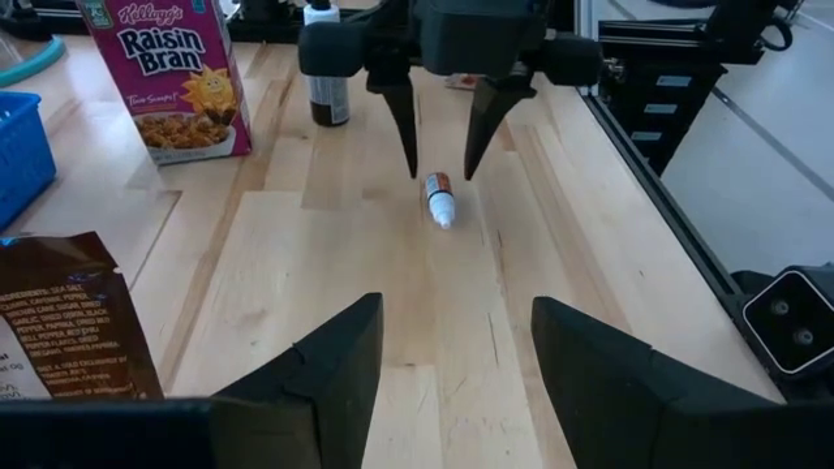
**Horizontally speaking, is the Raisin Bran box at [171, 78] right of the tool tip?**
no

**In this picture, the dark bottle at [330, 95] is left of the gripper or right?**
Left, that's it.

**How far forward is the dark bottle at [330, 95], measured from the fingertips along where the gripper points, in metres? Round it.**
0.29 metres along the approach axis.

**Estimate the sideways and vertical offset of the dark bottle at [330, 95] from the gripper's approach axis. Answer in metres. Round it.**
The gripper should go 0.09 metres to the left and 0.05 metres up.

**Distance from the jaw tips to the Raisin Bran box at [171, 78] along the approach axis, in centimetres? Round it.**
21 centimetres.

